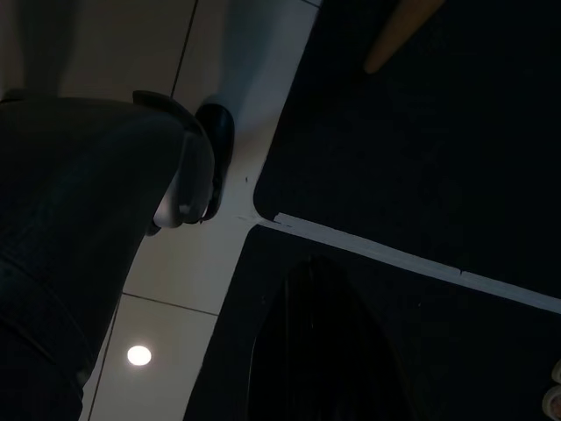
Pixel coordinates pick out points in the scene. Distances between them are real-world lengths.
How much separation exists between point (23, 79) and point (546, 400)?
53.74 inches

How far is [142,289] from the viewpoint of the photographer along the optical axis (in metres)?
0.659

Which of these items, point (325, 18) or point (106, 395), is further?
point (106, 395)

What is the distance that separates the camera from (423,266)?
2.361 feet

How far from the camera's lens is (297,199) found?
2.109 feet

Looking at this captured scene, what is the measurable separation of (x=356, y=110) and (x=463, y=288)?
1.499ft

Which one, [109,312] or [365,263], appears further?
[365,263]

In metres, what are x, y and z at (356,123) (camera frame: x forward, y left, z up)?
(0.616, -0.136, 0.139)

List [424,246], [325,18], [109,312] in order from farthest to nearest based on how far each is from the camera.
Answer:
1. [424,246]
2. [325,18]
3. [109,312]

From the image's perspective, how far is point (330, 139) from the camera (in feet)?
2.030

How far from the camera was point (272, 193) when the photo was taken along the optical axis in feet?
2.080

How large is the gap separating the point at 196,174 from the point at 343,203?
389 mm

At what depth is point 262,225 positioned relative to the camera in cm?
64.9

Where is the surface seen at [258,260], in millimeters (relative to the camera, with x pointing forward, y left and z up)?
(668, 38, -109)

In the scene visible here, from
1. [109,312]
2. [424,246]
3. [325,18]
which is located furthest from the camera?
[424,246]

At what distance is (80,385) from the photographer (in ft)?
0.346

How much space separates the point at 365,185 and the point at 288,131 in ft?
0.571

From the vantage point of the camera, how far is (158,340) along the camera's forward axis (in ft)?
2.272

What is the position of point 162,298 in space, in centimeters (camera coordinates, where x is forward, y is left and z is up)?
(66.9, 22.0, -18.2)

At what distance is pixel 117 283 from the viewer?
123 millimetres

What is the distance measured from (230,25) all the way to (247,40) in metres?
0.034

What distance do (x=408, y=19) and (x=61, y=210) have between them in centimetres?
41.2

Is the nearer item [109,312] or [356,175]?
[109,312]
